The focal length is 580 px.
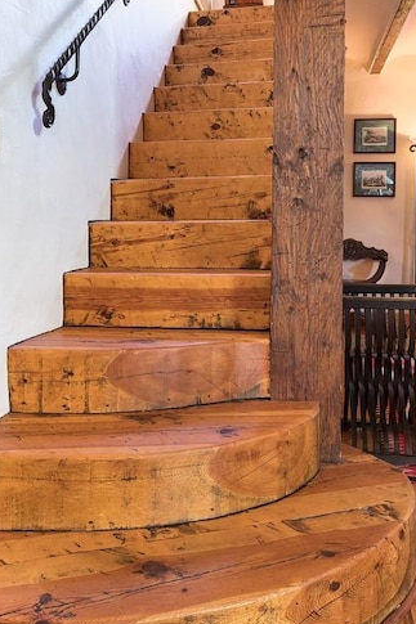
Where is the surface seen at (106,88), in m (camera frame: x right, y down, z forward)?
(-0.43, -0.97, 2.44)

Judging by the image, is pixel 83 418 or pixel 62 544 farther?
pixel 83 418

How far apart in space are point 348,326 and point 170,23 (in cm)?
236

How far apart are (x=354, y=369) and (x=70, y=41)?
1.65 metres

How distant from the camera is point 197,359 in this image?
65.9 inches

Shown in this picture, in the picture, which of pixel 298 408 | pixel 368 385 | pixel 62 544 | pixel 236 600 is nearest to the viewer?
pixel 236 600

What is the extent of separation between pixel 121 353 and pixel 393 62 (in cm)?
417

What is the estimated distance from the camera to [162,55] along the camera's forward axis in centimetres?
330

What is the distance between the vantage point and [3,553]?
1.33 metres

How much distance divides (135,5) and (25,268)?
1.76 meters

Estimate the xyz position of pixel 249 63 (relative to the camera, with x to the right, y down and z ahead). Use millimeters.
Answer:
(231, -1396, 3087)

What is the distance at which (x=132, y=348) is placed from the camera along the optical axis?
1.64 metres

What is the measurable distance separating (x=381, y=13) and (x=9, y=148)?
3.01 meters

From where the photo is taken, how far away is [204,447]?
1385mm

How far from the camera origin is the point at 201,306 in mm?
1874

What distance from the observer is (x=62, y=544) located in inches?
53.1

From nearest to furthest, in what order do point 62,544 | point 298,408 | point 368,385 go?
point 62,544, point 298,408, point 368,385

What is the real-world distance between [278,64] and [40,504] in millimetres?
1269

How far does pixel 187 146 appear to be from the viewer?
8.77ft

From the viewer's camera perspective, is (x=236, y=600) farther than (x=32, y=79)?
No

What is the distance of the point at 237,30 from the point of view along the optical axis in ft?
12.2

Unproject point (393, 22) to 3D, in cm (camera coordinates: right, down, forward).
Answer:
(128, -200, 367)
